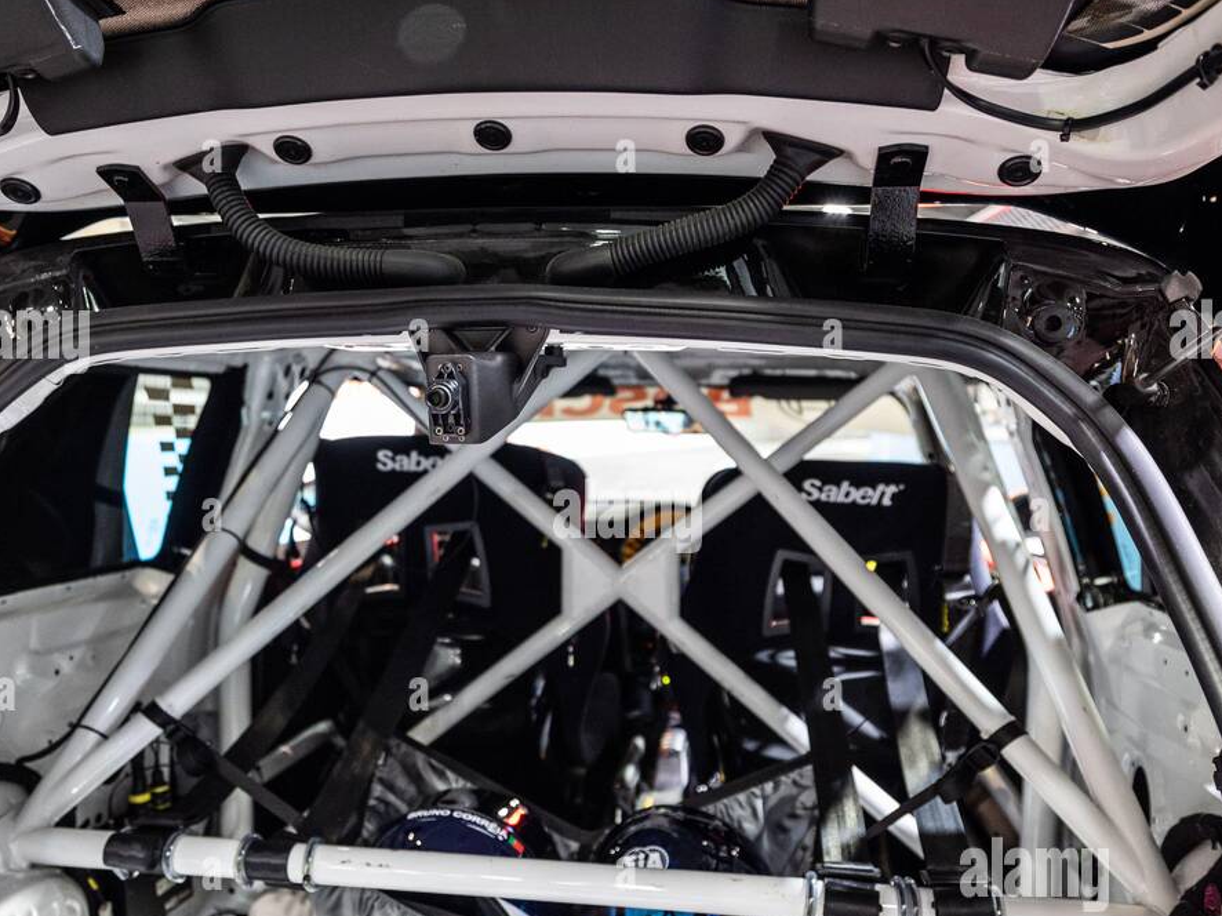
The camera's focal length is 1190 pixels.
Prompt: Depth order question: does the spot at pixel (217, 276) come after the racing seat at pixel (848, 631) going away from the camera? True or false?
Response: False.

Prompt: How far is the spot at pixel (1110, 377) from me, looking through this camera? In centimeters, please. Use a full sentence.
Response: The spot at pixel (1110, 377) appears at a camera distance of 117.7 cm.

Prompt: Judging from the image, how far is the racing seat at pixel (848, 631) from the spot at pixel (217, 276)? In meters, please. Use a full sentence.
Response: A straight line from the racing seat at pixel (848, 631) to the spot at pixel (217, 276) would be 1.178 m long.

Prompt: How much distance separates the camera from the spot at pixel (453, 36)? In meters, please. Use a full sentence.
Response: The distance between the lens and the spot at pixel (453, 36) is 1.037 m.

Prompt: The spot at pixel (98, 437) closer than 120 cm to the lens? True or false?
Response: False.

